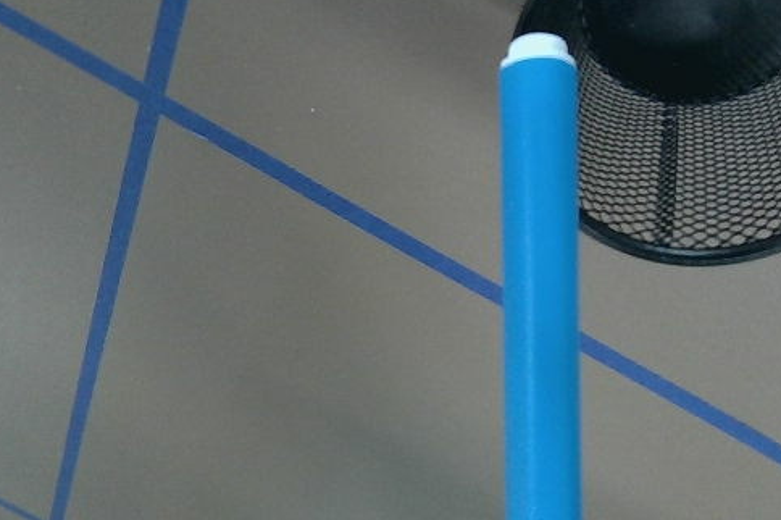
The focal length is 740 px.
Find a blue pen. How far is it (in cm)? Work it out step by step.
Pixel: (538, 68)
Edges: (505, 342), (577, 341)
Size in the image = sqrt((577 - 505)^2 + (342 - 341)^2) = 72 px
Real size: about 1.3 cm
Distance = focal length * real size / size in the image = 740 * 1.3 / 72 = 13.4 cm
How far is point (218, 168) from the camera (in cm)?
33.6
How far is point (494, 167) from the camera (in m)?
0.304
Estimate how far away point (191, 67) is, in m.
0.310
